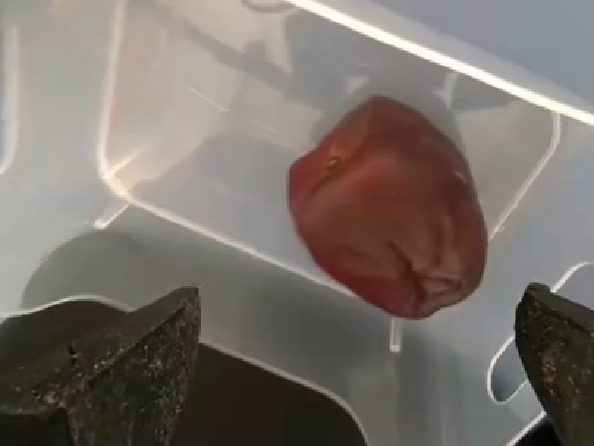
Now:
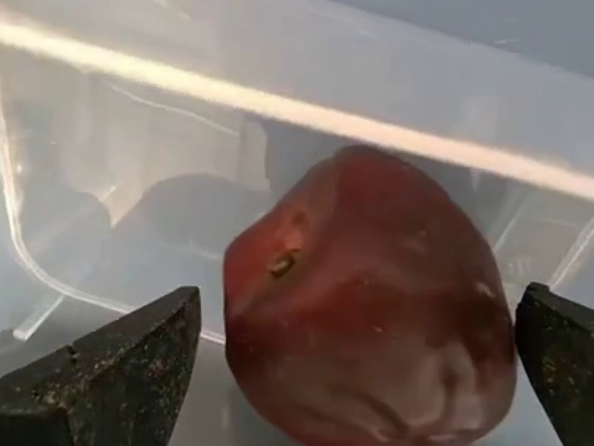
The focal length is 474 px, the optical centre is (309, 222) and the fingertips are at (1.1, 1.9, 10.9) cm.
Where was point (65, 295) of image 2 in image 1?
[130, 203]
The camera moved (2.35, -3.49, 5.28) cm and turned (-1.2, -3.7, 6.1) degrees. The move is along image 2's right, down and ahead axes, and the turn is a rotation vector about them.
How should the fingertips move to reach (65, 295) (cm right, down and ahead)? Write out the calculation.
Match in image 1: (130, 203)
Lens distortion: small
Without the rotation = (130, 203) rotated by (1.2, 3.7, -6.1) degrees = (163, 211)
Parallax in x = 163 - 65 = 98 px
Pixels from centre = 163 - 309 = -146 px
Depth = (focal length * move right - pixels from centre * move ahead) / parallax = (474 * 2.35 - (-146) * 5.28) / 98 = (1113.9 - (-770.88)) / 98 = 1884.78 / 98 = 19.2 cm
Right of the camera = (x - centre x) * depth / focal length = (65 - 309) * 19.2 / 474 = -9.9 cm
Down from the camera = (y - centre y) * depth / focal length = (295 - 222) * 19.2 / 474 = 3.0 cm
Offset = (right, down, depth) - fingertips = (-9.9, 3.0, 19.2) - (1.1, 1.9, 10.9) = (-11.0, 1.1, 8.3) cm
Would closing now pinch that exact spot? no
